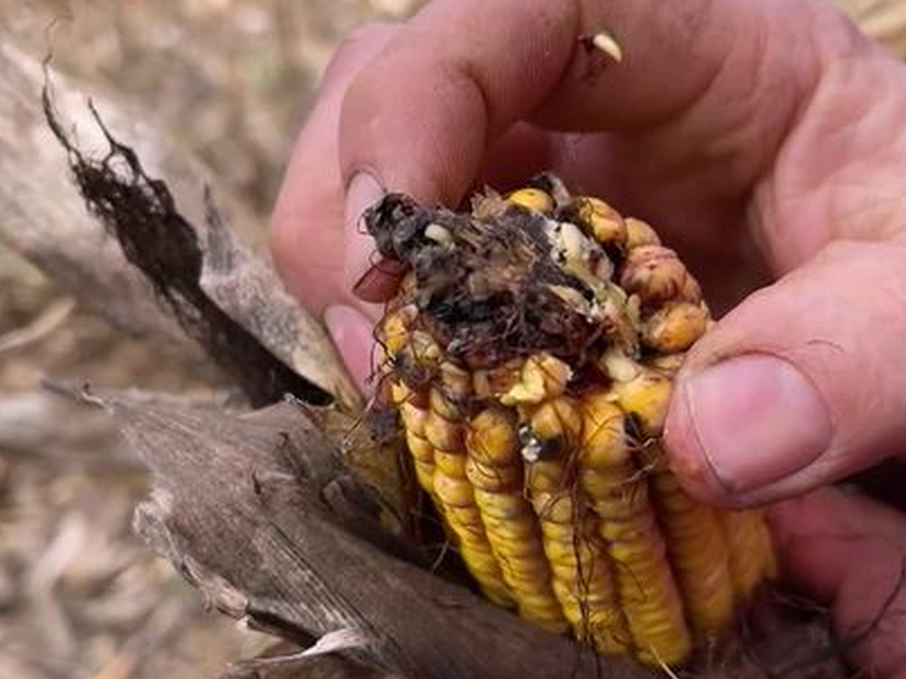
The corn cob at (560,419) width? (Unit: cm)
4.0
